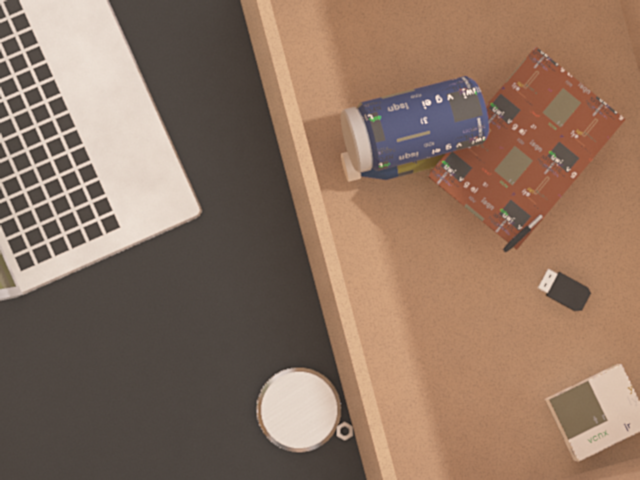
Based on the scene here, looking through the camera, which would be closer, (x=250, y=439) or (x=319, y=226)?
(x=319, y=226)

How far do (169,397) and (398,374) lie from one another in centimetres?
23.8

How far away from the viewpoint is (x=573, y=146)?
73.78 inches

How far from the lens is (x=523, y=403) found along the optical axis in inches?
75.64

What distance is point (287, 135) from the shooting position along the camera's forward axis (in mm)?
1770

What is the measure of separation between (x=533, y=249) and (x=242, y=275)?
30.5cm

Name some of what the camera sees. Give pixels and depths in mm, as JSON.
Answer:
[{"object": "jar", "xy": [415, 124], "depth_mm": 1805}]

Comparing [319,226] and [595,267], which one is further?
[595,267]

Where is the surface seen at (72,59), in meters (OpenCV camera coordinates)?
(-0.255, -0.186, 1.910)

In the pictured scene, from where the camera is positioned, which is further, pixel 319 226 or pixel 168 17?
pixel 168 17

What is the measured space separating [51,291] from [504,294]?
1.539ft

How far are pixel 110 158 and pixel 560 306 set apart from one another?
1.614ft

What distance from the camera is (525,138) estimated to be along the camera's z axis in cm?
187.7

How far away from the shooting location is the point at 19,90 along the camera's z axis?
1.905m

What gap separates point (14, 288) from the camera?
1.875m

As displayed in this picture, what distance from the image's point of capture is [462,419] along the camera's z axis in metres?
1.916

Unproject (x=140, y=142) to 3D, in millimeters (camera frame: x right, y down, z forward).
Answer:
(-185, -101, 1908)

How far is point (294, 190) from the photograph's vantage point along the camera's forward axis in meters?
1.871
